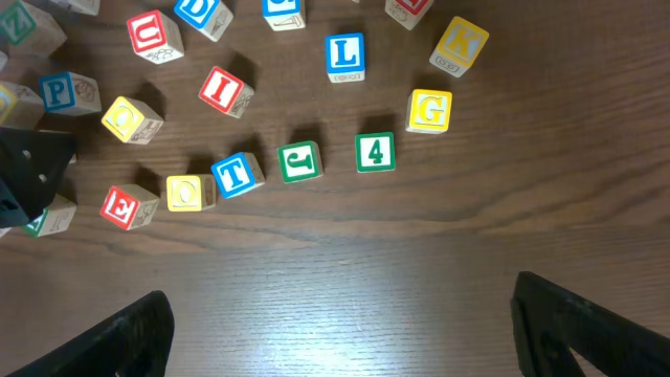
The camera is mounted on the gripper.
Question: Hand frame: the wooden block seen at 226,93's up/down offset from the tool axis, in cm?
Answer: up by 2.5 centimetres

Question: By how much should the gripper move forward to bring its tips level with the cube seen at 238,174, in cm?
Answer: 18.7 centimetres

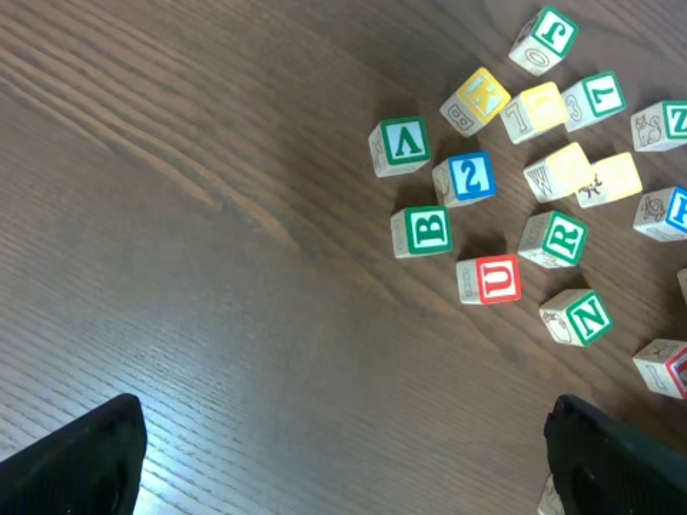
Question: By how much should the gripper move forward to bring its tips level with the wooden block seen at 669,362, in cm?
Answer: 18.9 centimetres

